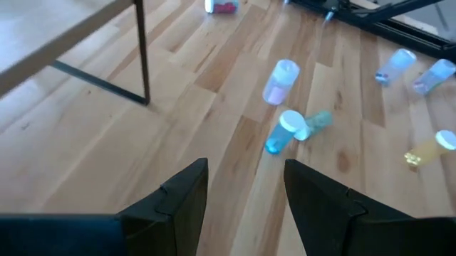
The physical width of the blue bottle seen at (292, 123) comes out to 2 centimeters.
Straight-line distance, the yellow bottle seen at (440, 144) to the blue bottle seen at (292, 123): 21 centimeters.
The distance from the camera to the yellow bottle seen at (440, 144) is 29 centimeters.
